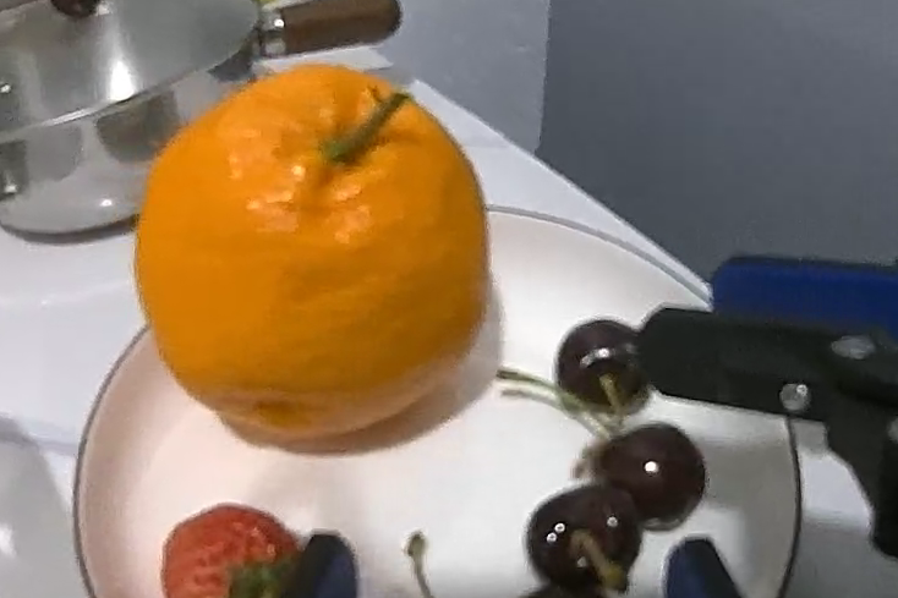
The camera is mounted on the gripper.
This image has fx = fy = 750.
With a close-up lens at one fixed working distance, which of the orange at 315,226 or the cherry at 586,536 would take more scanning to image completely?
the orange
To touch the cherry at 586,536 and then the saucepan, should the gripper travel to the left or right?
left
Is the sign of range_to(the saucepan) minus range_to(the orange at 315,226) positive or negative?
positive
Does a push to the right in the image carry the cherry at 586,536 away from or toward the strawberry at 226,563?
away from
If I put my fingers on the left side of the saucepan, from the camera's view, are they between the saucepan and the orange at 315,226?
no
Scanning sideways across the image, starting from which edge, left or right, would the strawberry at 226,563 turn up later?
right
